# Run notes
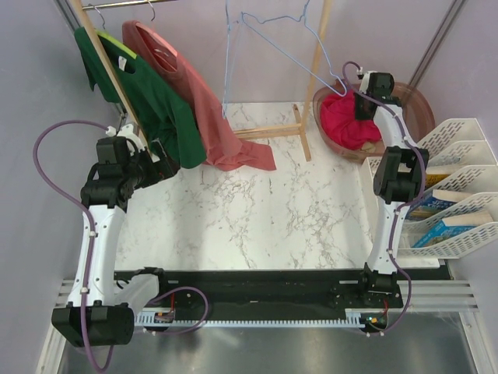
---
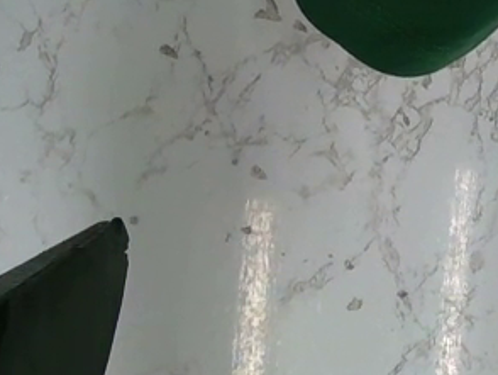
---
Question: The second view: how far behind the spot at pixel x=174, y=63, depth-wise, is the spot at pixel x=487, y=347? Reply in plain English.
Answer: Compared with the spot at pixel x=174, y=63, the spot at pixel x=487, y=347 is farther from the lens by 7.5 centimetres.

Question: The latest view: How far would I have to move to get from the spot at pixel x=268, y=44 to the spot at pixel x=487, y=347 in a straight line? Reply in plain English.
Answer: A string stretched from the spot at pixel x=268, y=44 to the spot at pixel x=487, y=347 would measure 25.3 centimetres.

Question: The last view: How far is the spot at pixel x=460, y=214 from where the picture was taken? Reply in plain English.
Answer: The camera's distance to the spot at pixel x=460, y=214 comes out to 43.2 centimetres.

